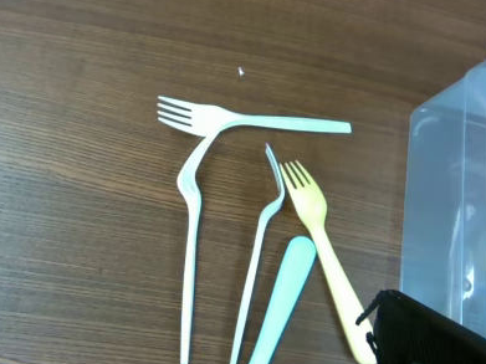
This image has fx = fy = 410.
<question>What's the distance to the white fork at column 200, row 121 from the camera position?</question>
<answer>0.324 metres</answer>
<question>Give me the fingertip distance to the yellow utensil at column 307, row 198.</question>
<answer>0.239 metres</answer>
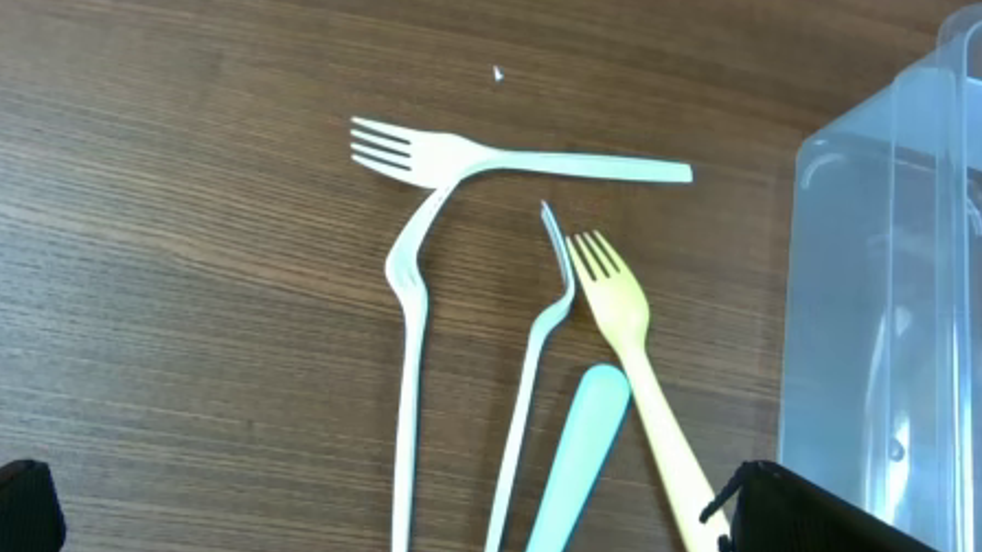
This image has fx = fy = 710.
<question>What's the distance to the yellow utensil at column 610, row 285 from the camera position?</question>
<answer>0.316 metres</answer>
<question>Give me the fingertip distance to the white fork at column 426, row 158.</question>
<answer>0.241 metres</answer>
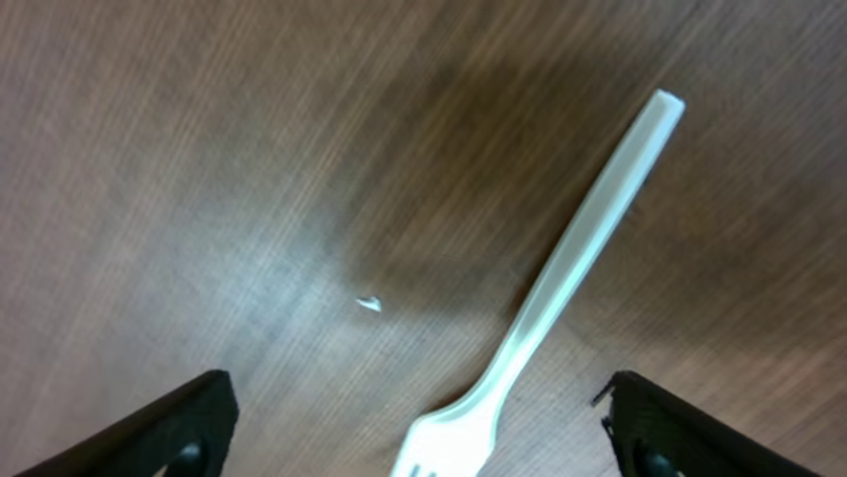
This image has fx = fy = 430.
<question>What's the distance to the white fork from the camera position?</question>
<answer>0.152 metres</answer>
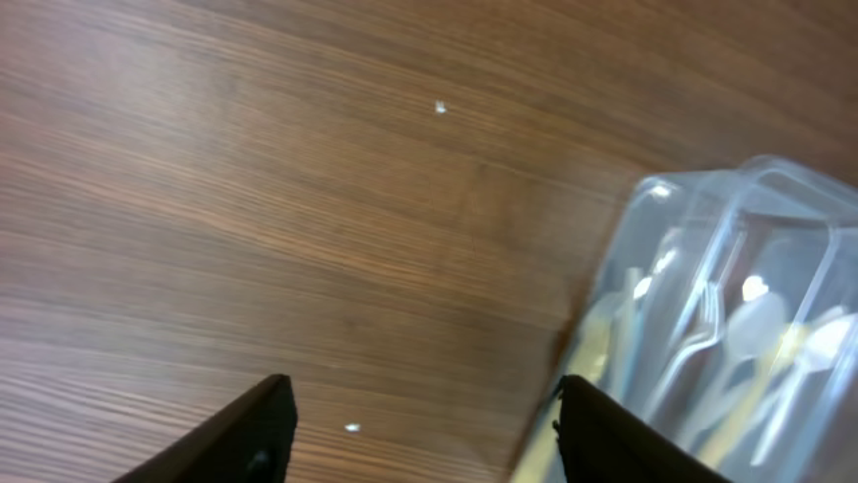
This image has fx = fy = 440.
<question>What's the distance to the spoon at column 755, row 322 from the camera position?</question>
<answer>0.371 metres</answer>
